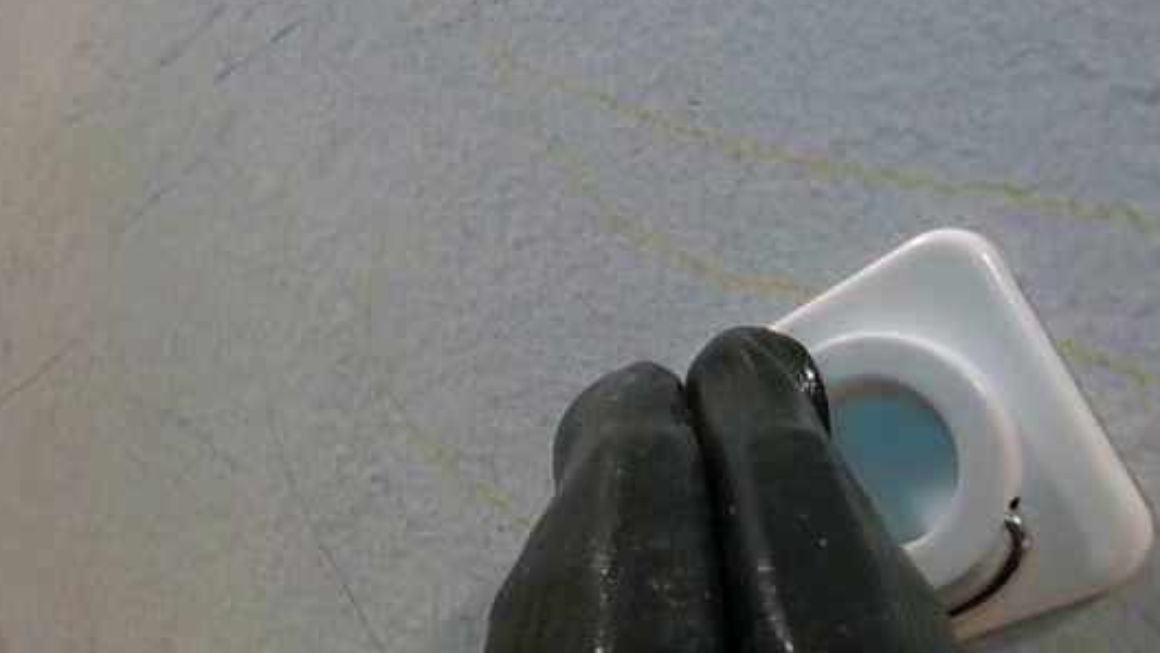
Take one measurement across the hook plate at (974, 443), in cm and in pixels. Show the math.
Actual span ≈ 4.1 cm
Edges: (867, 267), (1073, 605)
Apparent span = sqrt((1073 - 867)^2 + (605 - 267)^2) = 396 px
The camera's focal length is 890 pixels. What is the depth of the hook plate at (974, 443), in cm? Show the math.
Depth = focal length * actual span / apparent span = 890 * 4.1 / 396 = 9.2 cm
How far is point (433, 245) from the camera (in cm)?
14.6
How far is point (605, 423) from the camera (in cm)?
9.9
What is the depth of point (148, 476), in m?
0.194
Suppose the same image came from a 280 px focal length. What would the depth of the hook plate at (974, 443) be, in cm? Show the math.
Depth = focal length * actual span / apparent span = 280 * 4.1 / 396 = 2.9 cm
